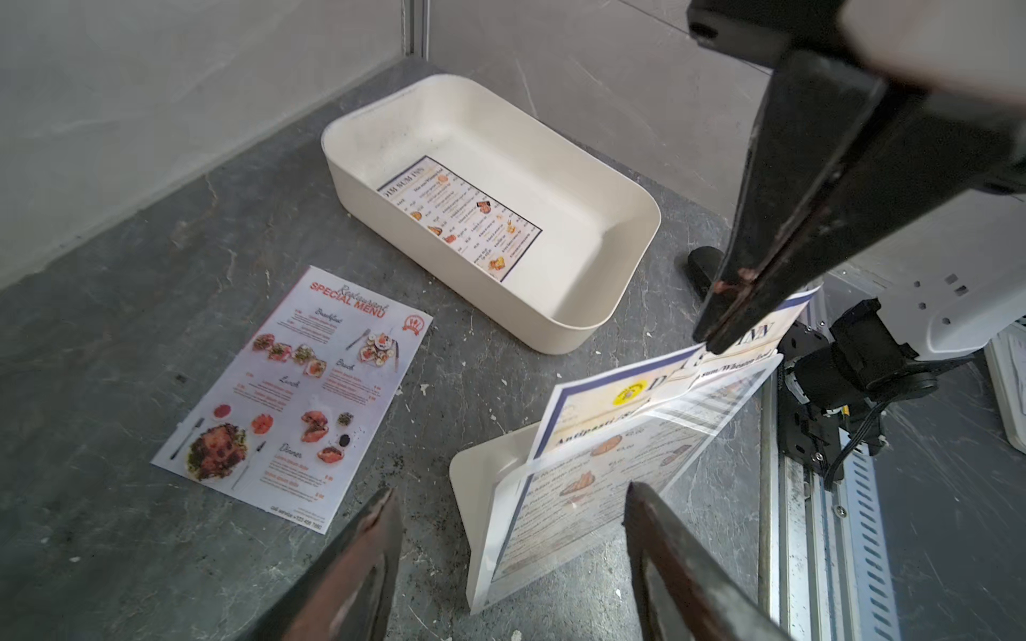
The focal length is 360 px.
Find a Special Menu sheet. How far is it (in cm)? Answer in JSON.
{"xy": [272, 442], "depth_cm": 29.5}
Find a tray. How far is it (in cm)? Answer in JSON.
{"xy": [443, 121], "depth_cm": 54.0}
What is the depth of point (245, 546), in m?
0.259
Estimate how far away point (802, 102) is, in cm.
8.0
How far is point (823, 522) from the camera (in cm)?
37.4
